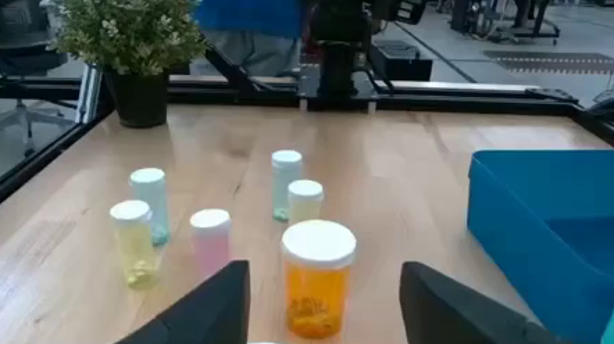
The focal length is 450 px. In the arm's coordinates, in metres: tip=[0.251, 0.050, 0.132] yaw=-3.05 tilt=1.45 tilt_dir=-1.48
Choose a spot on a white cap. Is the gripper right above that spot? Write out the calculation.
White cap: at (318, 242)
Going straight down, the gripper lands: below the picture
Error right in the picture ≈ 0.010 m
Error up in the picture ≈ 0.150 m
Picture right, in the arm's axes = (cos(yaw), sin(yaw)) = (cos(-3.05), sin(-3.05)) = (-0.996, -0.091)
Picture up, in the arm's axes = (-sin(yaw), cos(yaw)) = (0.091, -0.996)
Move = error right · picture right + error up · picture up = 0.010 · (-0.996, -0.091) + 0.150 · (0.091, -0.996) = (0.004, -0.150) m
Goal = tip + move = (0.251, 0.050) + (0.004, -0.150) = (0.255, -0.100) m
Distance to move = √(0.004² + (-0.150)²) = 0.150 m
Lined up (within 0.02 m)? 0.150 ≥ 0.02, so no
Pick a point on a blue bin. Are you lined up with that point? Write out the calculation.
Blue bin: at (599, 222)
Going straight down, the gripper lands: below the picture
Error right in the picture ≈ 0.289 m
Error up in the picture ≈ 0.288 m
Picture right, in the arm's axes = (cos(yaw), sin(yaw)) = (cos(-3.05), sin(-3.05)) = (-0.996, -0.091)
Picture up, in the arm's axes = (-sin(yaw), cos(yaw)) = (0.091, -0.996)
Move = error right · picture right + error up · picture up = 0.289 · (-0.996, -0.091) + 0.288 · (0.091, -0.996) = (-0.262, -0.313) m
Goal = tip + move = (0.251, 0.050) + (-0.262, -0.313) = (-0.011, -0.263) m
Distance to move = √((-0.262)² + (-0.313)²) = 0.408 m
Lined up (within 0.02 m)? 0.408 ≥ 0.02, so no
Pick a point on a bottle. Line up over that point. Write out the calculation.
Bottle: at (149, 178)
Going straight down, the gripper lands: below the picture
Error right in the picture ≈ -0.117 m
Error up in the picture ≈ 0.241 m
Picture right, in the arm's axes = (cos(yaw), sin(yaw)) = (cos(-3.05), sin(-3.05)) = (-0.996, -0.091)
Picture up, in the arm's axes = (-sin(yaw), cos(yaw)) = (0.091, -0.996)
Move = error right · picture right + error up · picture up = -0.117 · (-0.996, -0.091) + 0.241 · (0.091, -0.996) = (0.138, -0.229) m
Goal = tip + move = (0.251, 0.050) + (0.138, -0.229) = (0.389, -0.179) m
Distance to move = √(0.138² + (-0.229)²) = 0.267 m
Already lined up (within 0.02 m)? 0.267 ≥ 0.02, so no
